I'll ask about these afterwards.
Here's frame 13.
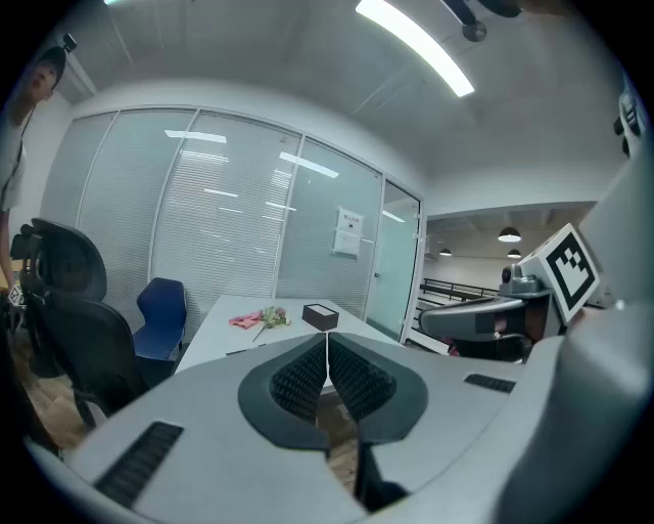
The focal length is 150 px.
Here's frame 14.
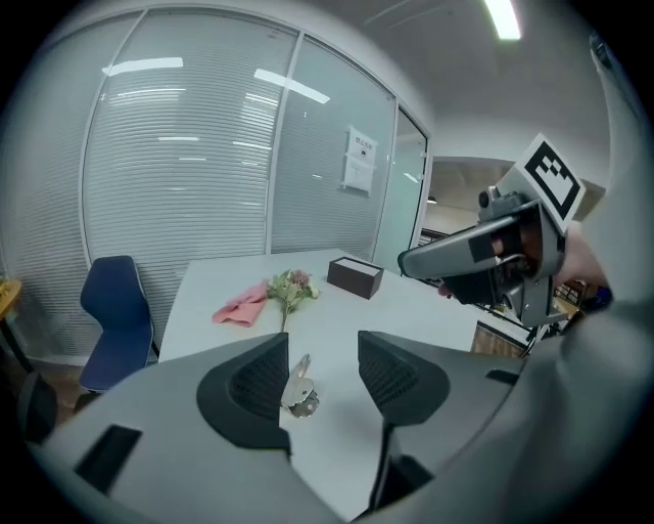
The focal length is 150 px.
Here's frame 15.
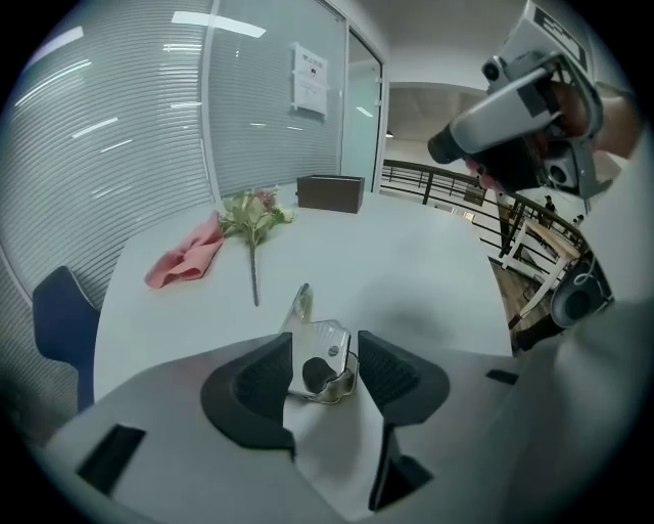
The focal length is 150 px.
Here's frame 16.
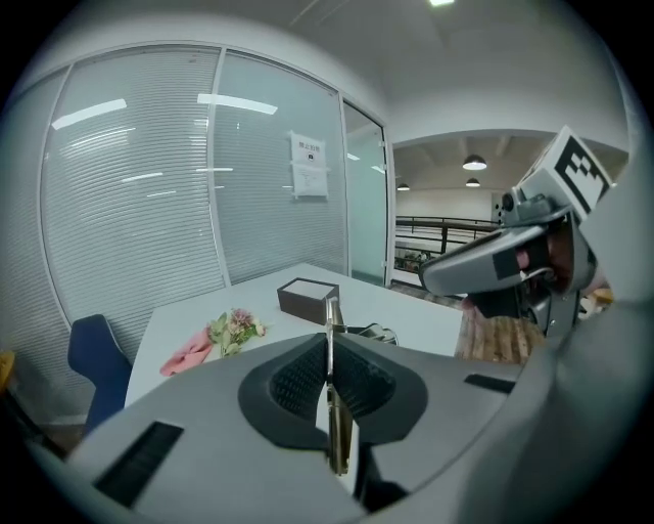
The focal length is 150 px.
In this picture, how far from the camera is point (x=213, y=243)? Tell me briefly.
Point (x=213, y=243) lies at roughly 28.6 in from the camera.
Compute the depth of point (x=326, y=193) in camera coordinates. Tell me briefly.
In camera coordinates, point (x=326, y=193) has a depth of 47.9 in.
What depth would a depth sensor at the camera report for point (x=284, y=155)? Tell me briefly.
Point (x=284, y=155) has a depth from the camera of 35.8 in.
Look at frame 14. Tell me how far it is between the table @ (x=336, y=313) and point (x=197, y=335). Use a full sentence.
The actual distance between the table @ (x=336, y=313) and point (x=197, y=335) is close to 15.2 in.
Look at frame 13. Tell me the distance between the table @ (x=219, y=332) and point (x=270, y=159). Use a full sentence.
The distance of the table @ (x=219, y=332) from point (x=270, y=159) is about 55.4 in.
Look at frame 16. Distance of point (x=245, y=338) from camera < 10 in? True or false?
false
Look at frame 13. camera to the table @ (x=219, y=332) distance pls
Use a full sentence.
The estimated depth of the table @ (x=219, y=332) from the camera is 23.5 in.
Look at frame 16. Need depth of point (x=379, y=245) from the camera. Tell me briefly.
Measured from the camera, point (x=379, y=245) is 85.4 in away.
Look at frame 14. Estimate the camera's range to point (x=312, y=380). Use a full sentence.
From where the picture was taken, point (x=312, y=380) is about 9.9 in away.
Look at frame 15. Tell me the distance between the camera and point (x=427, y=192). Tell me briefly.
Point (x=427, y=192) lies at roughly 79.5 in from the camera.
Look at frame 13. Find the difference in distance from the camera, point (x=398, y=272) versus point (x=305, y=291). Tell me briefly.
Depth-wise, point (x=398, y=272) exceeds point (x=305, y=291) by 29.3 in.
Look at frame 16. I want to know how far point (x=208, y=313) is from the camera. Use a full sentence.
The estimated depth of point (x=208, y=313) from the camera is 21.4 in.
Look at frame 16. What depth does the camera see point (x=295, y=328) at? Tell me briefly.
The depth at point (x=295, y=328) is 18.7 in.
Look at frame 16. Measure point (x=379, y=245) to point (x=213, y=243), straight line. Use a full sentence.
Taking depth into account, point (x=379, y=245) and point (x=213, y=243) are 78.9 in apart.
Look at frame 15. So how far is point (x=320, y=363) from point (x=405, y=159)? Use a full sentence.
The real-world distance between point (x=320, y=363) and point (x=405, y=159) is approximately 172.3 in.
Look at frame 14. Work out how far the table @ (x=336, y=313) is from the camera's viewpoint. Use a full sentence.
The range from the camera to the table @ (x=336, y=313) is 18.2 in.
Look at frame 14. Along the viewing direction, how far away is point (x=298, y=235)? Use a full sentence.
Seen from the camera, point (x=298, y=235) lies at a depth of 40.2 in.
